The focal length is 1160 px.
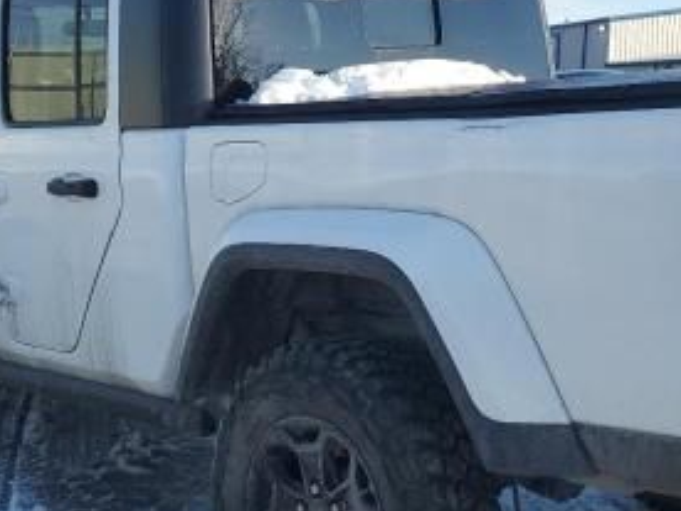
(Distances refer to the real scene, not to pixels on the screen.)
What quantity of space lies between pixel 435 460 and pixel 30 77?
2.16 meters

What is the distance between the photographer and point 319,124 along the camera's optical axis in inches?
116

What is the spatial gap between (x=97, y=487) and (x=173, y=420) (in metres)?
1.20

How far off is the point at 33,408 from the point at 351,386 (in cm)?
325

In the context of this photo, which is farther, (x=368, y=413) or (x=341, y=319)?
(x=341, y=319)

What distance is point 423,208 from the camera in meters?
2.72

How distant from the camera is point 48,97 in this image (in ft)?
13.1

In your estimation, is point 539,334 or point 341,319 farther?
point 341,319

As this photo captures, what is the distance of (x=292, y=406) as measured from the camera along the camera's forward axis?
300 cm

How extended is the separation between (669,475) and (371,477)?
2.55 ft

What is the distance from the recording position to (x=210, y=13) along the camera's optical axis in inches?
137

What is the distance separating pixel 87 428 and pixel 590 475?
3308mm

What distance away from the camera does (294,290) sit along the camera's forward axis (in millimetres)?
3282

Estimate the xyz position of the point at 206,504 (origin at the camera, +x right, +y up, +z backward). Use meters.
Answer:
(-0.50, -0.93, -4.38)

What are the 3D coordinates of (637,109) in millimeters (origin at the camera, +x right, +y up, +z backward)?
(593, 290, -2284)

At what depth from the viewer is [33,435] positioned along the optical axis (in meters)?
5.30

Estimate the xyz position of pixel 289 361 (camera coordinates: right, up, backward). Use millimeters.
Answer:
(-129, -277, -3052)

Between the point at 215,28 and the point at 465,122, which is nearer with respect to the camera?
the point at 465,122

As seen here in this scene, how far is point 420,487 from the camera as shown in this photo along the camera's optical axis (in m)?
2.74

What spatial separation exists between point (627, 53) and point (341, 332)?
27460mm

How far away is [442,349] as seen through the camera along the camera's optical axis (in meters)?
2.66
